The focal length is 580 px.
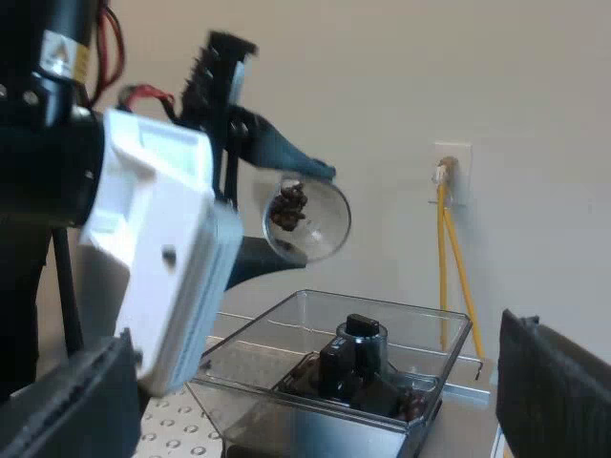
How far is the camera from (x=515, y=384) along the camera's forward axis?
101 millimetres

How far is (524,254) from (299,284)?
47.7cm

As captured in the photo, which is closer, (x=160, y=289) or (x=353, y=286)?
(x=160, y=289)

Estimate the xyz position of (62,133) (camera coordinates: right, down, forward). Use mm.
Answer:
(-115, -49, 270)

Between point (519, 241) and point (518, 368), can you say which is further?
point (519, 241)

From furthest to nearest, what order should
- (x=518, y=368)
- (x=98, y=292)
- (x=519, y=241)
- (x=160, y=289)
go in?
(x=98, y=292)
(x=519, y=241)
(x=160, y=289)
(x=518, y=368)

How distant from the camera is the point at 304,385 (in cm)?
39.7

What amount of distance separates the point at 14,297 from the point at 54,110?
0.809 m

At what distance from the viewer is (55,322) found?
3.869ft

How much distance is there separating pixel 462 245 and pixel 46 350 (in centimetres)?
84.9

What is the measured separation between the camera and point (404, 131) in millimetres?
1122

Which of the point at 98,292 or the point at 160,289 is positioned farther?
the point at 98,292

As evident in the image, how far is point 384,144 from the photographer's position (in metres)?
1.144

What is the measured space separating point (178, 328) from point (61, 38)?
5.69 inches

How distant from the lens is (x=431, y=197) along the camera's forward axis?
3.732 feet

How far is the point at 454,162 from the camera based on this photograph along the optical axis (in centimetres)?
110.4

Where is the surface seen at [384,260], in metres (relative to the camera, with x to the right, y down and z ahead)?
(0.146, 0.043, 1.211)

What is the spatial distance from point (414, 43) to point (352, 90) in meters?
0.144

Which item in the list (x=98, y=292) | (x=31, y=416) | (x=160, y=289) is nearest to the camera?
(x=31, y=416)

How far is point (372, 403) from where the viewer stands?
0.382m

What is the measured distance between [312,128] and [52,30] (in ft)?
3.083

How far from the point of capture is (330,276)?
49.93 inches

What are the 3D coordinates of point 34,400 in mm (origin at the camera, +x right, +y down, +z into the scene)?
(-36, 21, 75)
